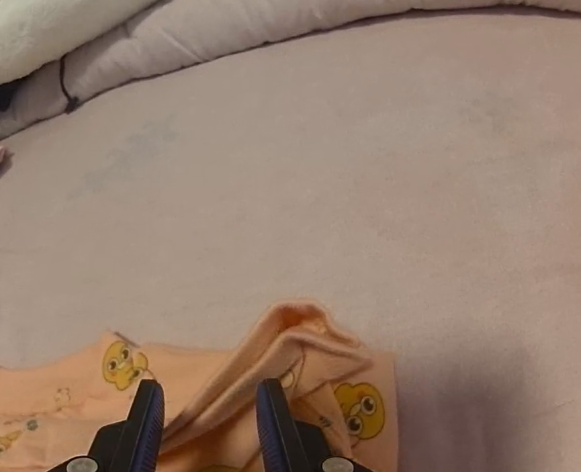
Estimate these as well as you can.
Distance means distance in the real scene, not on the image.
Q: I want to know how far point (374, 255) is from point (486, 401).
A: 8.3 cm.
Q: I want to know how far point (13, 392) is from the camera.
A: 18.1 cm.
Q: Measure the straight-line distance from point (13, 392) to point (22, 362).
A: 2.6 cm.
